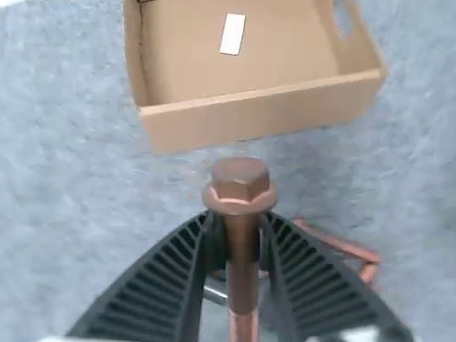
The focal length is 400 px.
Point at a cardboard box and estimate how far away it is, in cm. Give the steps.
Location: (245, 112)
Opposite edges: (125, 50), (358, 15)
Span in pixels = √((358 − 125)² + (50 − 15)²) = 236 px
Real span ≈ 19.6 cm
Depth = focal length × real span ÷ span in pixels = 400 × 19.6 ÷ 236 = 33.2 cm
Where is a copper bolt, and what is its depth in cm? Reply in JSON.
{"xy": [238, 194], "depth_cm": 11.6}
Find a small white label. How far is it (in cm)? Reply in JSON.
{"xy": [232, 33], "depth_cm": 40.4}
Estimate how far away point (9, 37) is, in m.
0.391
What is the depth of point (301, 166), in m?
0.347
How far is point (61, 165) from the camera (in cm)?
33.3
